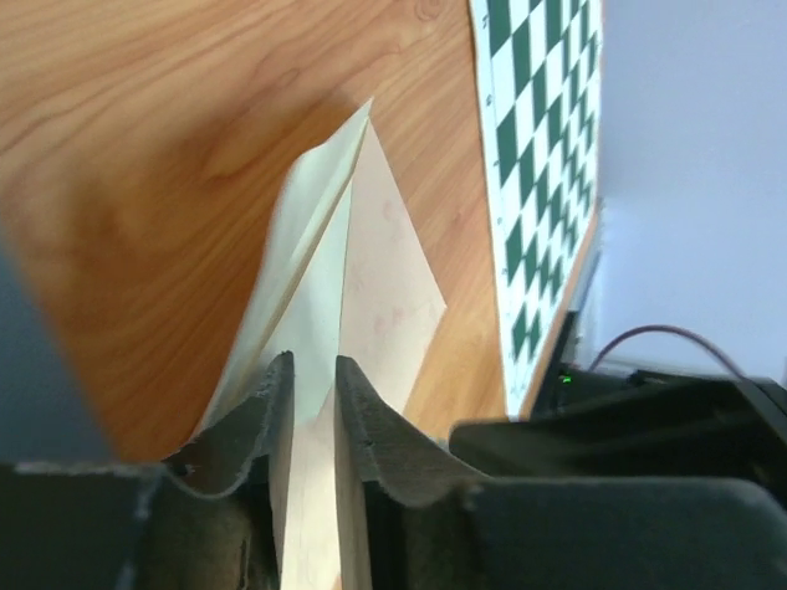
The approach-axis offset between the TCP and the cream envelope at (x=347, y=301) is 4 centimeters.
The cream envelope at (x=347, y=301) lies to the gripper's right.
